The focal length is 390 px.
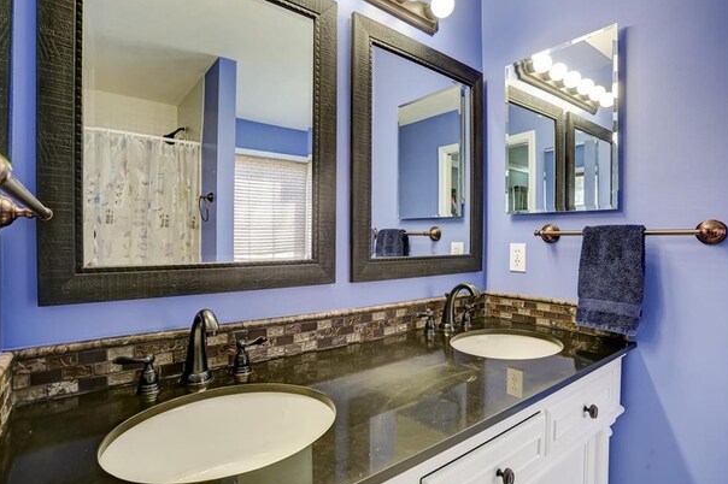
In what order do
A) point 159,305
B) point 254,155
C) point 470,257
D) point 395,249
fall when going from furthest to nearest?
point 470,257, point 395,249, point 254,155, point 159,305

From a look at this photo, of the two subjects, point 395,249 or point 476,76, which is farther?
point 476,76

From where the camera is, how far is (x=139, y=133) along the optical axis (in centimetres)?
94

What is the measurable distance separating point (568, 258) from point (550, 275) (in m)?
0.10

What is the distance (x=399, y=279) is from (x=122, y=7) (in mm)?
1149

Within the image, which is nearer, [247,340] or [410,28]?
[247,340]

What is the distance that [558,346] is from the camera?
137cm

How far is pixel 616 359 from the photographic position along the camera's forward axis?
1.32m

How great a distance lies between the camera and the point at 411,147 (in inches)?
60.8

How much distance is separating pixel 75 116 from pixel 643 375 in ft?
6.07

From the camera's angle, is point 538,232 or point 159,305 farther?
point 538,232

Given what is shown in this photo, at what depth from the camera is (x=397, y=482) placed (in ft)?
2.12

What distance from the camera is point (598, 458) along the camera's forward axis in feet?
4.22

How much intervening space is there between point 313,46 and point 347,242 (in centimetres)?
64

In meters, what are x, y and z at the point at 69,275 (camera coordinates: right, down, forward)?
(-0.64, 0.07, 0.83)

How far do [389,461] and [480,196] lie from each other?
4.58 feet

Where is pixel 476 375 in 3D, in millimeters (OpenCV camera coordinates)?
(301, 356, 1030)

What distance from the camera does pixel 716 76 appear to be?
3.96 feet

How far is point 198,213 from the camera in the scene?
1.03 metres

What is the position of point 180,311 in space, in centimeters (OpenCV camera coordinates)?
(-47, 18, 99)

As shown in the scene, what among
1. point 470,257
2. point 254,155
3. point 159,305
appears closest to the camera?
point 159,305

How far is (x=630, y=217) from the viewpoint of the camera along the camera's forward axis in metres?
1.39

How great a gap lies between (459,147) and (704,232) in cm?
91
